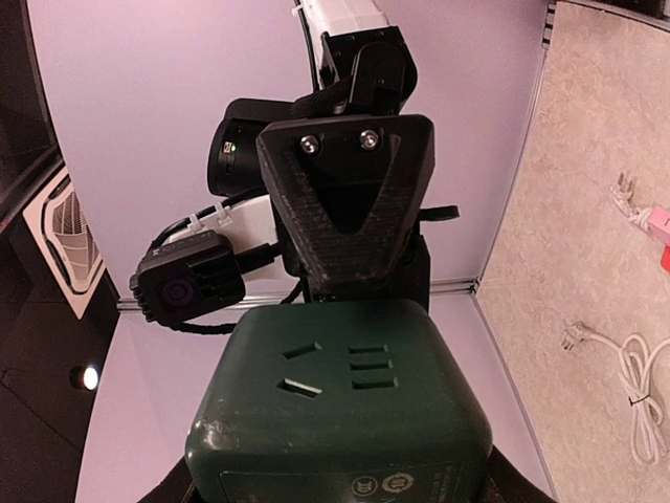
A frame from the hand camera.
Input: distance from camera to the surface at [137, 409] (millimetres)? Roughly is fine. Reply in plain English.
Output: From the viewpoint of this photo, the surface at [137, 409] is 672 mm away.
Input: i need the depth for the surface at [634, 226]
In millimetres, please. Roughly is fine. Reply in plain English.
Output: The surface at [634, 226] is at a depth of 380 mm.
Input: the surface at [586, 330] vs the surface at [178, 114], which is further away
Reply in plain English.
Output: Checking the surface at [586, 330] against the surface at [178, 114], the farther from the camera turns out to be the surface at [178, 114].
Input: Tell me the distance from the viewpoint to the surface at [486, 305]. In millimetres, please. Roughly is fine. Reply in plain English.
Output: Along the camera's viewing axis, the surface at [486, 305] is 836 mm out.
